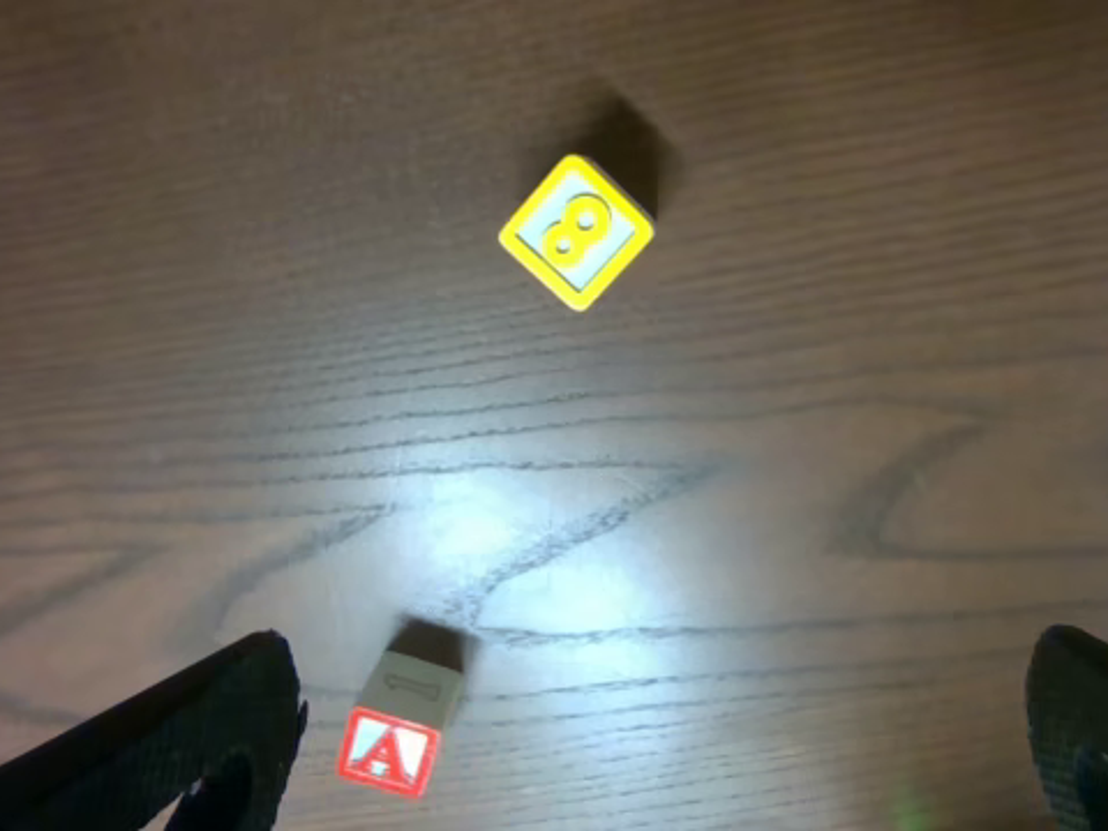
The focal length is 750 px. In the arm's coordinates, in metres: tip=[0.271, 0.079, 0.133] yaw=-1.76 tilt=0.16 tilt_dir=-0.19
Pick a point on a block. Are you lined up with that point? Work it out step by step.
Block: pixel (578, 231)
Going straight down, the gripper lands at: (653, 397)
Error right in the image: about -0.020 m
Error up in the image: about 0.052 m
Image right, in the arm's axes = (cos(yaw), sin(yaw)) = (cos(-1.76), sin(-1.76)) = (-0.188, -0.982)
Image up, in the arm's axes = (-sin(yaw), cos(yaw)) = (0.982, -0.188)
Move = error right * image right + error up * image up = -0.020 * (-0.188, -0.982) + 0.052 * (0.982, -0.188) = (0.055, 0.010) m
Goal = tip + move = (0.271, 0.079) + (0.055, 0.010) = (0.326, 0.089) m
Distance to move = sqrt(0.055^2 + 0.010^2) = 0.056 m
Lined up (within 0.02 m)? 0.056 >= 0.02, so no
